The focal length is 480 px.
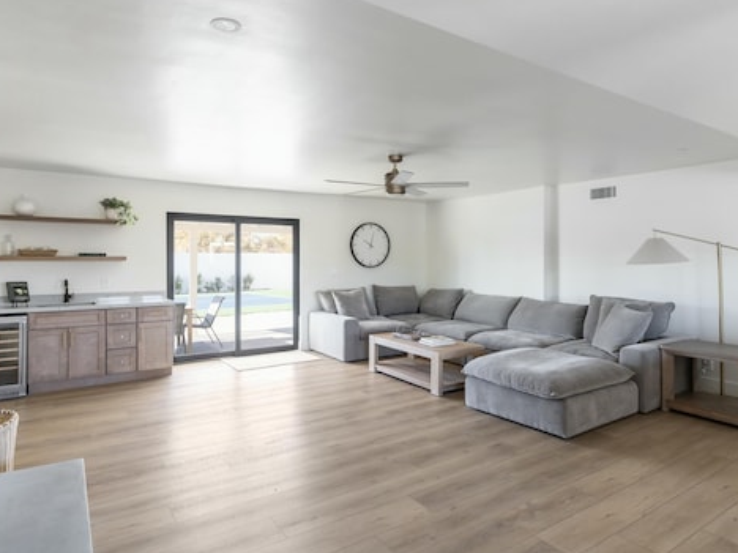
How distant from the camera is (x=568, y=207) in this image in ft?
20.9

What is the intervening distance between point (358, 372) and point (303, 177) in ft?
8.24

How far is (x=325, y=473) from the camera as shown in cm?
313

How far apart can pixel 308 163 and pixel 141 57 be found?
2.64 metres

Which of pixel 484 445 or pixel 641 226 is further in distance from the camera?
pixel 641 226

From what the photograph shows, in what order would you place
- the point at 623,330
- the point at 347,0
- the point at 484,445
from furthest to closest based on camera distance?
the point at 623,330, the point at 484,445, the point at 347,0

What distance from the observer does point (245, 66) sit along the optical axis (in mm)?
2635

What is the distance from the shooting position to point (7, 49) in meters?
2.48

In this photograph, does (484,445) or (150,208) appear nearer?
(484,445)

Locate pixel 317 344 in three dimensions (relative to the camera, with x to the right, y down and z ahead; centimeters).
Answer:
(-76, 102, 719)

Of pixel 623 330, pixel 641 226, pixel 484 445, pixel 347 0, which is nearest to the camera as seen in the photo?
pixel 347 0

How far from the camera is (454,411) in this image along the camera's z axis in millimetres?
4381

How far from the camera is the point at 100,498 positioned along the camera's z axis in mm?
2825

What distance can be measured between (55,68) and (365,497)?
9.70 ft

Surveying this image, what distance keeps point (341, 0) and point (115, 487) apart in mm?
2973

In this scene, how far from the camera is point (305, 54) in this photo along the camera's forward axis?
2459 millimetres

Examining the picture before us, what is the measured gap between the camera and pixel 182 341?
256 inches

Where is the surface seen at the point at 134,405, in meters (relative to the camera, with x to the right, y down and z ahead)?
(-2.23, 1.24, 4.64)

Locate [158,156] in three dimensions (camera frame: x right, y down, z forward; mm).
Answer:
(-2078, -1182, 4875)

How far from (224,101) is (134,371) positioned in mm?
3669

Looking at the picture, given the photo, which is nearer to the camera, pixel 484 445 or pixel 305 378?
pixel 484 445

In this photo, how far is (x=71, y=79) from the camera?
2.86 m

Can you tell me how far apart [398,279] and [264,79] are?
591 cm
